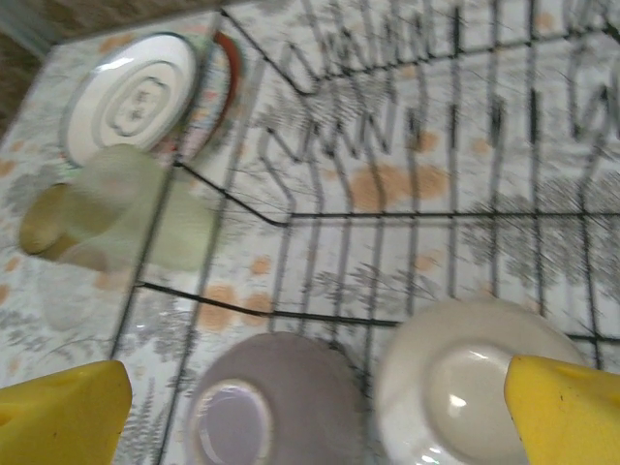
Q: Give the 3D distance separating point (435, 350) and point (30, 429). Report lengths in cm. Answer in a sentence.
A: I get 15.6 cm.
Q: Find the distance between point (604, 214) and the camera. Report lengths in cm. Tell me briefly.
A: Estimated at 24.9 cm.
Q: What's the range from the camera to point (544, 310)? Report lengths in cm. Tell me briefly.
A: Approximately 24.1 cm.
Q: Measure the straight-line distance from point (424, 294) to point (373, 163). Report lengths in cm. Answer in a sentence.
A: I get 12.3 cm.
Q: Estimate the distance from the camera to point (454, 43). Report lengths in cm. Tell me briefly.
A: Somewhere near 34.8 cm.
